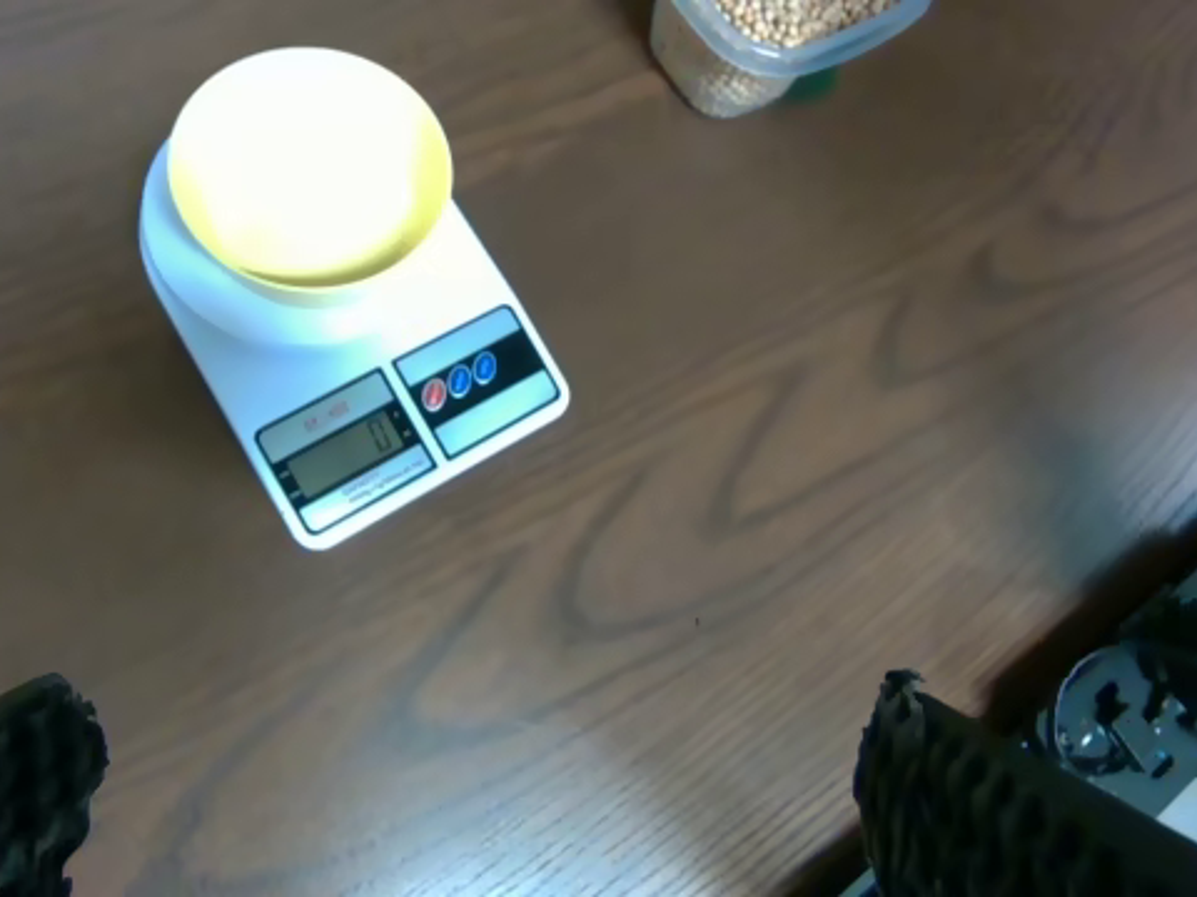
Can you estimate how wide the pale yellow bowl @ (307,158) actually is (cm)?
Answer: 11.1 cm.
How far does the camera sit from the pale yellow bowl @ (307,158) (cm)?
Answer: 38.2 cm.
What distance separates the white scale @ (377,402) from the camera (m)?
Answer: 0.382 m.
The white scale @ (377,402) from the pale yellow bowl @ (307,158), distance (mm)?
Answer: 120 mm.
